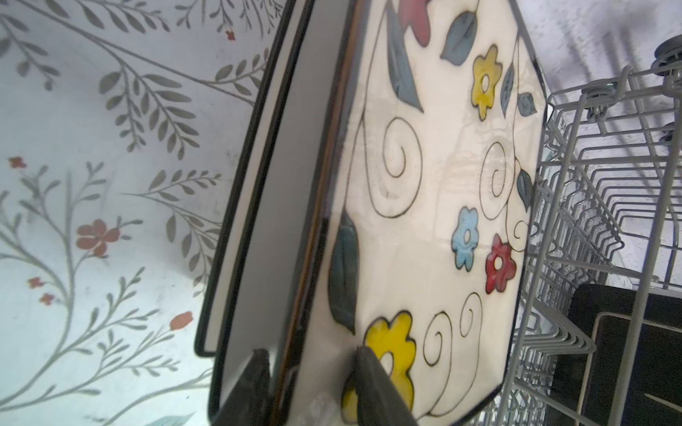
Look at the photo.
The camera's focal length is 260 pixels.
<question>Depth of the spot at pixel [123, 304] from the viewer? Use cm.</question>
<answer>10.1 cm</answer>
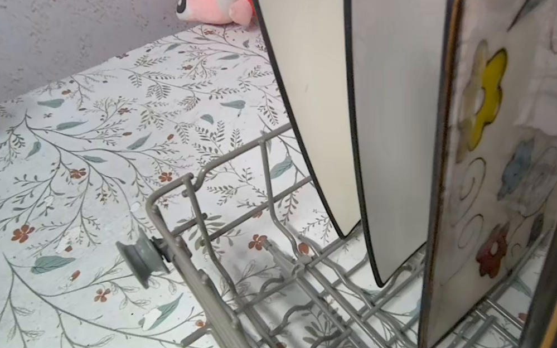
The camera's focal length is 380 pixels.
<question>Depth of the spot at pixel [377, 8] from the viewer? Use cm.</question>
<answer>17.0 cm</answer>
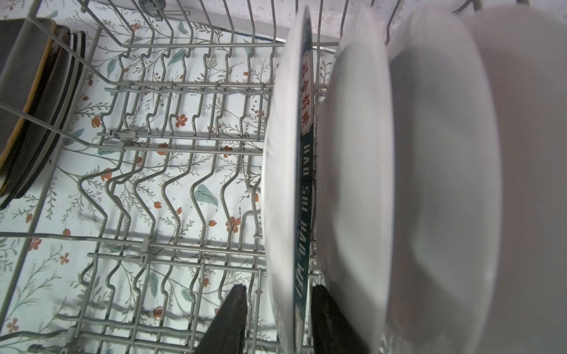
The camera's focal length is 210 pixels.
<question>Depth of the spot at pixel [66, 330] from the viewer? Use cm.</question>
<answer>21.5 cm</answer>
